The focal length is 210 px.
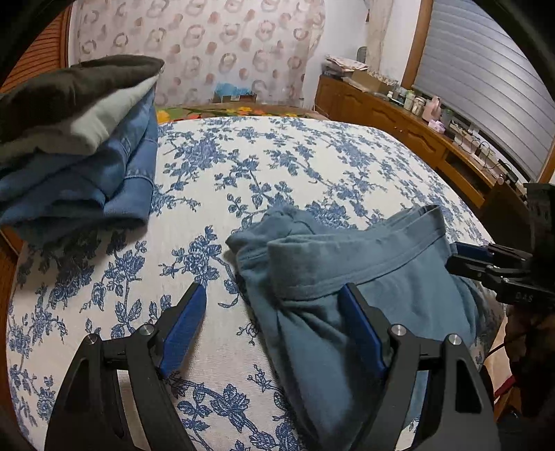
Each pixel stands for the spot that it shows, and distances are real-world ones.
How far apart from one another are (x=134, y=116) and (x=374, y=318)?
0.223 metres

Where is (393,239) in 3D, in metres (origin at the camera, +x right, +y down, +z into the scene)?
(0.097, 0.005, 0.151)

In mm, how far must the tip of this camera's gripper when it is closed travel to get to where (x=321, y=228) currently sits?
62

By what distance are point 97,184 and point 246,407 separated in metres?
0.161

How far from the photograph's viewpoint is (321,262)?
0.110 m

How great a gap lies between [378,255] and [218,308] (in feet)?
0.364

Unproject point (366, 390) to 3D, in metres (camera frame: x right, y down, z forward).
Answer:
(0.047, 0.077, 0.076)

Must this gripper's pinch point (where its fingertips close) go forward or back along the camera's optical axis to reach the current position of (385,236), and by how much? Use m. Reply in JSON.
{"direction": "forward", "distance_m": 0.021}

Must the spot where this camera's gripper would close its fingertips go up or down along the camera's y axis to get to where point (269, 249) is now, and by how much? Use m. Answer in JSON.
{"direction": "up", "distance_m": 0.027}

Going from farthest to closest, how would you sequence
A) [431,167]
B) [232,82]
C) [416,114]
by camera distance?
[232,82]
[416,114]
[431,167]

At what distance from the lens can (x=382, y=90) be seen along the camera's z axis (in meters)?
1.306

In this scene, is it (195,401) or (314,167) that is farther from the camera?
(314,167)

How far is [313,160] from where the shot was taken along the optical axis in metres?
0.254

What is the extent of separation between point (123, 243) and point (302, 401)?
0.520ft

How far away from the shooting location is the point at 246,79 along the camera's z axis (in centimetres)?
155.9

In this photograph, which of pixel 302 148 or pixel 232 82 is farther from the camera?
pixel 232 82

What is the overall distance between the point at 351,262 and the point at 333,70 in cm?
223.2

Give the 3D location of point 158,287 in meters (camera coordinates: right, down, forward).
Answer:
(-0.072, 0.035, 0.120)

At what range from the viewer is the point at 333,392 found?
0.251ft

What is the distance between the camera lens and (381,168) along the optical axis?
0.282 metres

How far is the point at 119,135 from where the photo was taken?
0.385 ft

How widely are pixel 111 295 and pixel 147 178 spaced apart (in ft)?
0.321

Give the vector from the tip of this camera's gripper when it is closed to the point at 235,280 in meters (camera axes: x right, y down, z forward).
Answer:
(-0.023, -0.005, 0.004)

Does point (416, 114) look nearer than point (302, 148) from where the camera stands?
No

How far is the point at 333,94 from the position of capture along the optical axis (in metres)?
1.655

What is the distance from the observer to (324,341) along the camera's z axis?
94 mm

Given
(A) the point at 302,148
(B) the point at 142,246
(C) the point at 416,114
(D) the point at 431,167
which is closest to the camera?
(B) the point at 142,246
